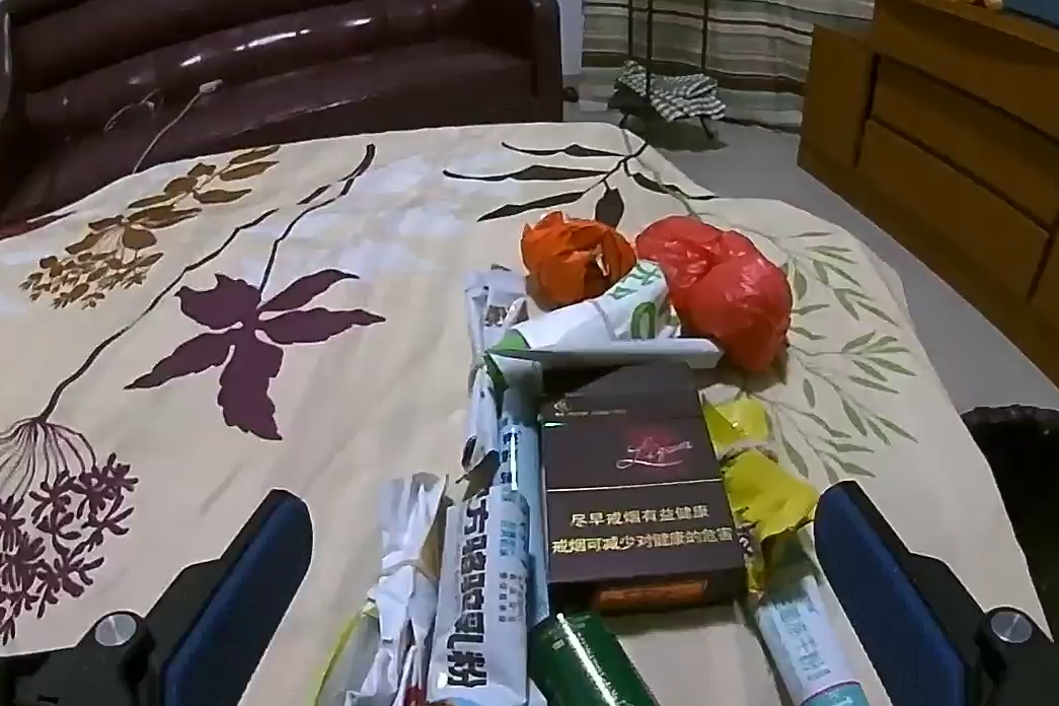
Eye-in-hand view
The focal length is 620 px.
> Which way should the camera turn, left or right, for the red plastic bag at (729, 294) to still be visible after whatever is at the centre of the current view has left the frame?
right
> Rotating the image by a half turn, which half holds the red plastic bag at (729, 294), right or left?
left
